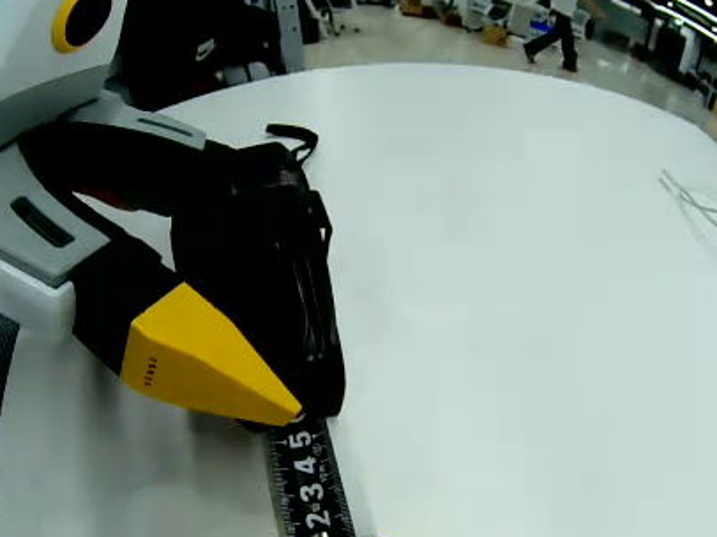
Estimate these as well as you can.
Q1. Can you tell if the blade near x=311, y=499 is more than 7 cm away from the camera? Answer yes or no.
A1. Yes

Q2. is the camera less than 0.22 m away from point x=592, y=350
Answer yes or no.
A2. Yes

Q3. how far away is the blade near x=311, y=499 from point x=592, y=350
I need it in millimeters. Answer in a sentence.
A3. The blade near x=311, y=499 lies at a distance from point x=592, y=350 of about 150 mm.

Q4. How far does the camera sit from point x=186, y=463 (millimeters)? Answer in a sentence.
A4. Measured from the camera, point x=186, y=463 is 124 mm away.

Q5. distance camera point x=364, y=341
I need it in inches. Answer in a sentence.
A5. Measured from the camera, point x=364, y=341 is 6.3 in away.

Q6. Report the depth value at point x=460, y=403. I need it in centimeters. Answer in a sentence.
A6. Seen from the camera, point x=460, y=403 lies at a depth of 14.1 cm.

